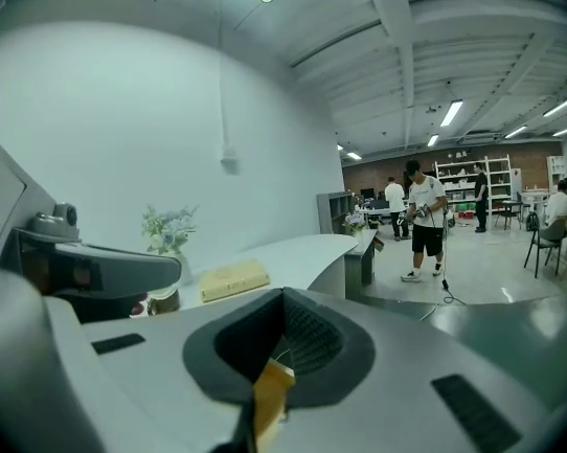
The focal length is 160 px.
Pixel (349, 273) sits 1.52 m from the camera.
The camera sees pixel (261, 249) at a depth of 0.92 m.
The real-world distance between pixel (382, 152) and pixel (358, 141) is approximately 1.07 m.
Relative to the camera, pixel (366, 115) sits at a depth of 2.51 m.
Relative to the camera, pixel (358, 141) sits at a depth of 3.90 m.
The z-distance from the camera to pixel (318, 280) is 0.54 m.
